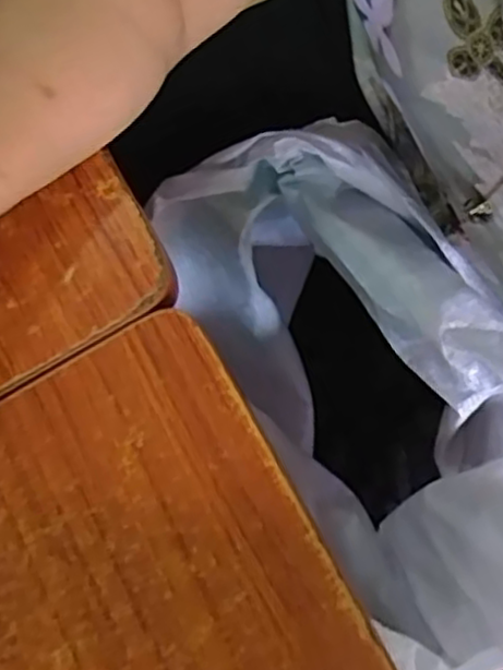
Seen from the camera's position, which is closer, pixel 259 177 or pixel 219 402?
pixel 219 402

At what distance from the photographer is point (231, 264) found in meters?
0.463

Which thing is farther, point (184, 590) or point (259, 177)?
point (259, 177)

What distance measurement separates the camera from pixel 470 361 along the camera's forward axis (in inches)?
15.41

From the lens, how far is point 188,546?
31.3cm

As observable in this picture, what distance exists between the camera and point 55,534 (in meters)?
0.317

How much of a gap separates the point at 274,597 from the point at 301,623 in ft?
0.045

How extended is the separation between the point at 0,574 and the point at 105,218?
148 millimetres

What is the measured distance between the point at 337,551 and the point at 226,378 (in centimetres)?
26.9

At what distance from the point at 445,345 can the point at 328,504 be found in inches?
8.49

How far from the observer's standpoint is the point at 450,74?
269 mm

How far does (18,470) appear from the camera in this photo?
0.323 metres

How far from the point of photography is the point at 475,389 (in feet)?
1.302

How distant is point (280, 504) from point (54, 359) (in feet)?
0.368

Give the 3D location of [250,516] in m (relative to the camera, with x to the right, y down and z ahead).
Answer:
(0.000, 0.070, 0.313)

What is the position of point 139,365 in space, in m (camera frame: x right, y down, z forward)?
(-0.047, 0.011, 0.327)

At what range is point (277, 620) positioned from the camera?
1.007ft

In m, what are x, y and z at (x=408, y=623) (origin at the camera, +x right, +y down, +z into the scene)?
(0.101, 0.179, 0.507)

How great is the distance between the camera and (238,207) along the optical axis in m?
0.428

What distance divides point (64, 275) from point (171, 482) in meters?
0.100
